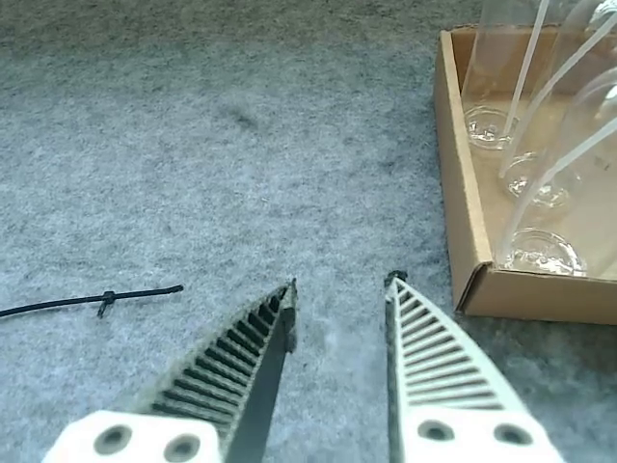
**Which is the more distant of the spot at pixel 487,40 and the spot at pixel 411,112? Format: JSON**
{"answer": "spot at pixel 411,112"}

**The spot at pixel 382,97 is it farther from camera than the spot at pixel 366,194? Format: JSON**
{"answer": true}

**Out of the spot at pixel 274,267 and the spot at pixel 409,345, which one is the farther away? Format: JSON**
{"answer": "spot at pixel 274,267"}

**Distance of the spot at pixel 335,170 from the lens, in millimetres? No need to be exact. Format: JSON**
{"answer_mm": 237}

